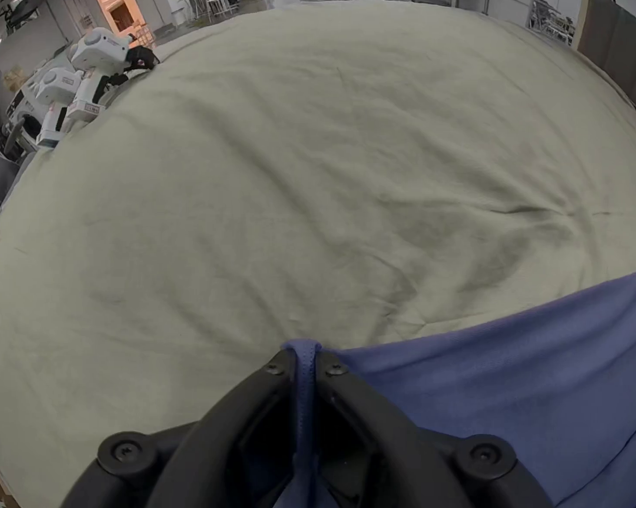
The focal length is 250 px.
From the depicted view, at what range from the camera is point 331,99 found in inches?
6.67

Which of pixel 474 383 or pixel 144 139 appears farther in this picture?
pixel 144 139

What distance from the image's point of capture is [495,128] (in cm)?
14.2

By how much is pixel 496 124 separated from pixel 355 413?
0.214 meters

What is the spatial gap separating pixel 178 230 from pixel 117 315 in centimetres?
6.5

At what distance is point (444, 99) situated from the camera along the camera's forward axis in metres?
0.160

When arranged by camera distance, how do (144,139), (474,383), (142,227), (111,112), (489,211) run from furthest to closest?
(111,112) → (144,139) → (142,227) → (489,211) → (474,383)

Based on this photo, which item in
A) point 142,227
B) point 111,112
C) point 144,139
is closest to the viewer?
point 142,227

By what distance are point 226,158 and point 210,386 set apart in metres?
0.138

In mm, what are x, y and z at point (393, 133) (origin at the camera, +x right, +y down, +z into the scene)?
(50, -79, 144)

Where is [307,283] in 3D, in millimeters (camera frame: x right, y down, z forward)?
(-5, 13, 108)

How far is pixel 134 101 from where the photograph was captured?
0.261 metres

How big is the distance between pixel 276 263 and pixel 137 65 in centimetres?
60.6

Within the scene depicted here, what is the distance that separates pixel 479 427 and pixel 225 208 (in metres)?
0.180

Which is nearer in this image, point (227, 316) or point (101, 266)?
point (227, 316)

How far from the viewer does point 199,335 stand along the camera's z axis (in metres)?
0.102

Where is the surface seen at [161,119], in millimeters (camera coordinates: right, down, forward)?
(-166, -144, 202)

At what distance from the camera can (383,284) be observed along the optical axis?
10.5 cm

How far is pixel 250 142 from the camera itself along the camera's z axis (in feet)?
0.511

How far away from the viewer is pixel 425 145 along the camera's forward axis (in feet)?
0.448

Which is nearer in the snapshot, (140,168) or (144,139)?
(140,168)

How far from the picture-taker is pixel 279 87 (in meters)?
0.189

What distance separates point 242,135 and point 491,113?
0.204 m
